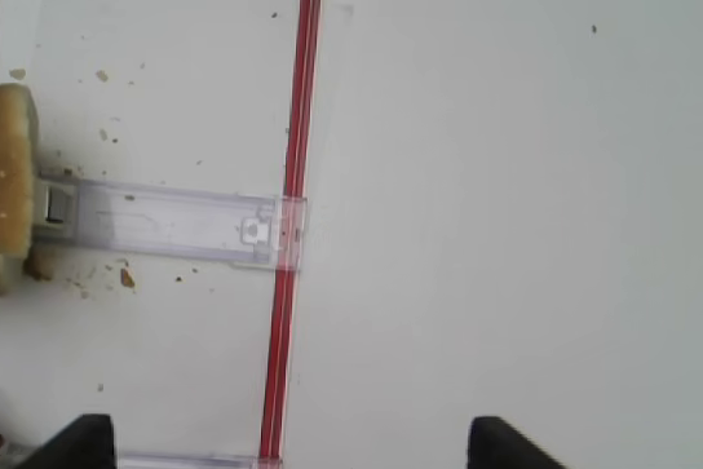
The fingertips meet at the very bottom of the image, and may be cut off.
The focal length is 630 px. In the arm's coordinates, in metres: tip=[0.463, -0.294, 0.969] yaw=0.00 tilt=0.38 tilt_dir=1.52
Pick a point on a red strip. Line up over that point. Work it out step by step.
Red strip: at (282, 315)
Spot straight below the gripper: (280, 356)
Error right in the image ≈ 0.000 m
Error up in the image ≈ 0.021 m
Image right, in the arm's axes = (cos(yaw), sin(yaw)) = (cos(0.00), sin(0.00)) = (1.000, 0.000)
Image up, in the arm's axes = (-sin(yaw), cos(yaw)) = (0.000, 1.000)
Move = error right × image right + error up × image up = 0.000 × (1.000, 0.000) + 0.021 × (0.000, 1.000) = (0.000, 0.021) m
Goal = tip + move = (0.463, -0.294) + (0.000, 0.021) = (0.463, -0.273) m
Distance to move = √(0.000² + 0.021²) = 0.021 m
Lined up already (within 0.02 m)? 0.021 ≥ 0.02, so no
